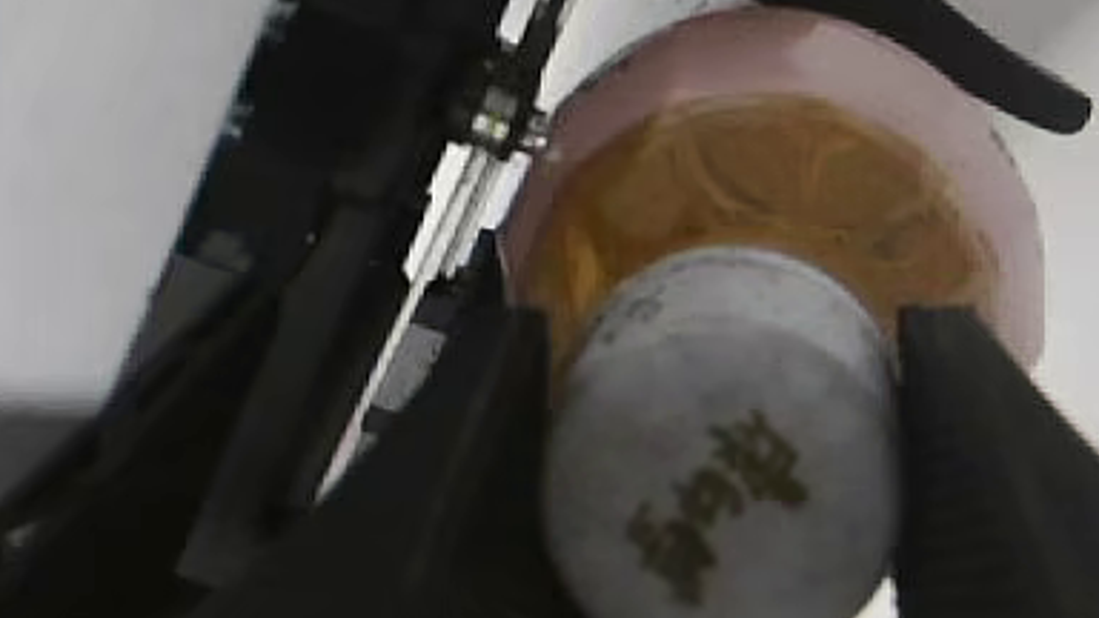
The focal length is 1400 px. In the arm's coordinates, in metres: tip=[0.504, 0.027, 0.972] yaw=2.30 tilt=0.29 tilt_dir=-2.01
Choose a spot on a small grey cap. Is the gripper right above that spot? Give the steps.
Small grey cap: at (719, 453)
Going straight down, the gripper lands at: (729, 420)
Offset right in the picture: about 0.001 m
Offset up in the picture: about 0.003 m
Picture right, in the arm's axes = (cos(yaw), sin(yaw)) = (cos(2.30), sin(2.30)) = (-0.666, 0.746)
Picture up, in the arm's axes = (-sin(yaw), cos(yaw)) = (-0.746, -0.666)
Move = offset right * picture right + offset up * picture up = 0.001 * (-0.666, 0.746) + 0.003 * (-0.746, -0.666) = (-0.003, -0.001) m
Goal = tip + move = (0.504, 0.027) + (-0.003, -0.001) = (0.501, 0.026) m
Length of the move = sqrt((-0.003)^2 + (-0.001)^2) = 0.003 m
Lined up (within 0.02 m)? 0.003 < 0.02, so yes
